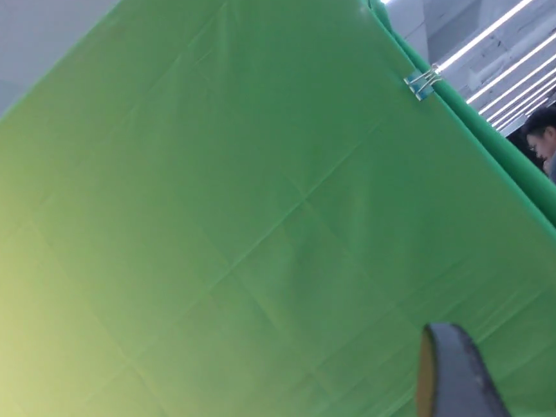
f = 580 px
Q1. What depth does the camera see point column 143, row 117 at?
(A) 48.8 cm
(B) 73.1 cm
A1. B

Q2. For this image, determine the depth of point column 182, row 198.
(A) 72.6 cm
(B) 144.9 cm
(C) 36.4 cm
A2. A

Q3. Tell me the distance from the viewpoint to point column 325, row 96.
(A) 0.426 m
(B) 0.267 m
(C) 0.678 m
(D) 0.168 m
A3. C

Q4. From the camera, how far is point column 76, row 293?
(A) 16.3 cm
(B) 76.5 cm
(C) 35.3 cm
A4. B

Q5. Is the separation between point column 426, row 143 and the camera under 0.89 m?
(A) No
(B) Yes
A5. B

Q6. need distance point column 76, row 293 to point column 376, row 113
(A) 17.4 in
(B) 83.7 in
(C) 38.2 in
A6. A

